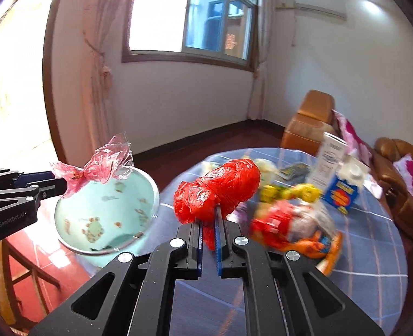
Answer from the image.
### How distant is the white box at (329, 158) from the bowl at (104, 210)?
54.7 cm.

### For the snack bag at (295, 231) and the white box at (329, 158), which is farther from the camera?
The white box.

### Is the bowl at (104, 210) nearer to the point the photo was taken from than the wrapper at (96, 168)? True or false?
False.

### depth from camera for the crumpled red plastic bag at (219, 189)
12.3 cm.

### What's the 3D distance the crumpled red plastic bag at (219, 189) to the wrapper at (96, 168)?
12.2 cm.

